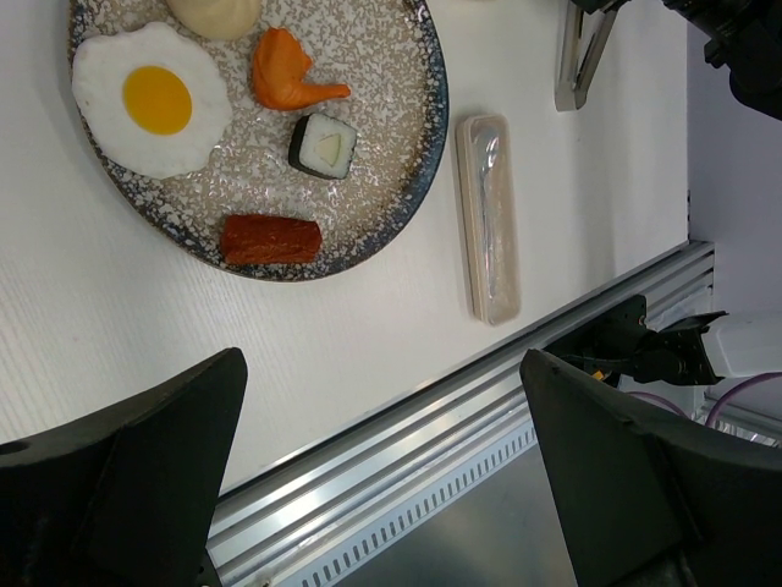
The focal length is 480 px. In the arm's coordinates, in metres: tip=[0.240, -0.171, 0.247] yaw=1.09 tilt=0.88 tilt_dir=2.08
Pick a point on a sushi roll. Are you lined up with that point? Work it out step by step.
Sushi roll: pixel (324, 141)
Spot straight below the gripper: (208, 277)
Error right in the image ≈ 0.077 m
Error up in the image ≈ 0.098 m
Image right, in the arm's axes = (cos(yaw), sin(yaw)) = (cos(1.09), sin(1.09)) = (0.462, 0.887)
Image up, in the arm's axes = (-sin(yaw), cos(yaw)) = (-0.887, 0.462)
Move = error right × image right + error up × image up = 0.077 × (0.462, 0.887) + 0.098 × (-0.887, 0.462) = (-0.051, 0.114) m
New position = tip + move = (0.240, -0.171) + (-0.051, 0.114) = (0.189, -0.057) m
Length of the move = √((-0.051)² + 0.114²) = 0.125 m
Lined up (within 0.02 m)? 0.125 ≥ 0.02, so no
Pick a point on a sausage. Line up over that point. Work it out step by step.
Sausage: pixel (257, 239)
Spot straight below the gripper: (208, 277)
Error right in the image ≈ 0.027 m
Error up in the image ≈ 0.028 m
Image right, in the arm's axes = (cos(yaw), sin(yaw)) = (cos(1.09), sin(1.09)) = (0.462, 0.887)
Image up, in the arm's axes = (-sin(yaw), cos(yaw)) = (-0.887, 0.462)
Move = error right × image right + error up × image up = 0.027 × (0.462, 0.887) + 0.028 × (-0.887, 0.462) = (-0.012, 0.037) m
New position = tip + move = (0.240, -0.171) + (-0.012, 0.037) = (0.228, -0.134) m
Length of the move = √((-0.012)² + 0.037²) = 0.039 m
Lined up before moving (within 0.02 m)? 0.039 ≥ 0.02, so no
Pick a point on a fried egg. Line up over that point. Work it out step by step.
Fried egg: pixel (150, 92)
Spot straight below the gripper: (208, 277)
Error right in the image ≈ -0.034 m
Error up in the image ≈ 0.117 m
Image right, in the arm's axes = (cos(yaw), sin(yaw)) = (cos(1.09), sin(1.09)) = (0.462, 0.887)
Image up, in the arm's axes = (-sin(yaw), cos(yaw)) = (-0.887, 0.462)
Move = error right × image right + error up × image up = -0.034 × (0.462, 0.887) + 0.117 × (-0.887, 0.462) = (-0.119, 0.024) m
New position = tip + move = (0.240, -0.171) + (-0.119, 0.024) = (0.121, -0.147) m
Length of the move = √((-0.119)² + 0.024²) = 0.121 m
Lined up before moving (within 0.02 m)? 0.121 ≥ 0.02, so no
